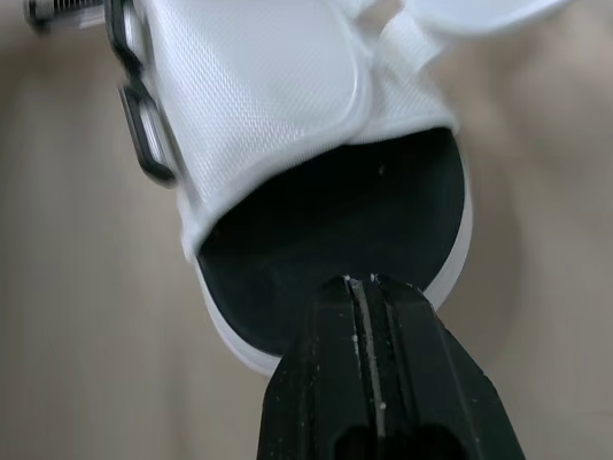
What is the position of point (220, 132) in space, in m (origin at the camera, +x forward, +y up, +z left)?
(0.116, 0.025, 0.022)

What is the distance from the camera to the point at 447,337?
2.61 inches

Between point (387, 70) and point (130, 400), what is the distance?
12.1cm

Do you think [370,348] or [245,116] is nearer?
[370,348]

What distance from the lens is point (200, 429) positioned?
11.8 cm

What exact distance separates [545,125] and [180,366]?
149mm

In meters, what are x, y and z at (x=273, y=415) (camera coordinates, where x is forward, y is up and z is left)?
(0.061, -0.026, 0.005)

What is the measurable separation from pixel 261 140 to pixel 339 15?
6.2 centimetres

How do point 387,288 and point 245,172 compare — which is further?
point 245,172

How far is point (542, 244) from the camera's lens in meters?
0.131

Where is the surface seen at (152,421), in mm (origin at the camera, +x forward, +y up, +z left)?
(122, -53, 42)

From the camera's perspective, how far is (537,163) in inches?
5.88

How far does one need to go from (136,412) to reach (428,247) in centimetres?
9.3

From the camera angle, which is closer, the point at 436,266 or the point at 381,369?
the point at 381,369

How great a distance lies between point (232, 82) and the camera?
121mm

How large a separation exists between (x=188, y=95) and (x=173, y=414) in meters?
0.088

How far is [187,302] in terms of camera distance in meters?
0.134

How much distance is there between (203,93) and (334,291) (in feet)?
0.243

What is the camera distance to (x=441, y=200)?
0.126 metres

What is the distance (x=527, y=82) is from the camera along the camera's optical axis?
175mm

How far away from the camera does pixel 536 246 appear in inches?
5.15
